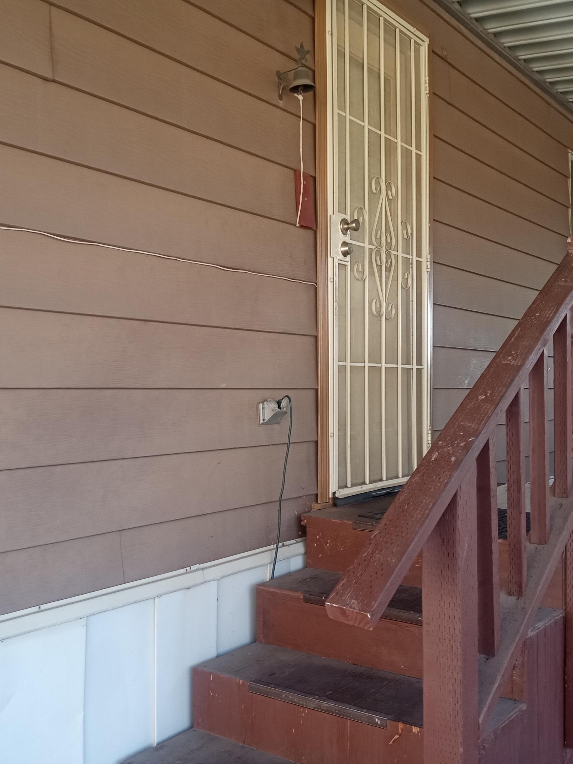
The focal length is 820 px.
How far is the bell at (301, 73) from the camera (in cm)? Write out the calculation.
Edges: (301, 42), (301, 95)
Actual span ~ 18.8 cm
Apparent span = 95 - 42 = 53 px
Depth = focal length * actual span / apparent span = 820 * 18.8 / 53 = 290.9 cm
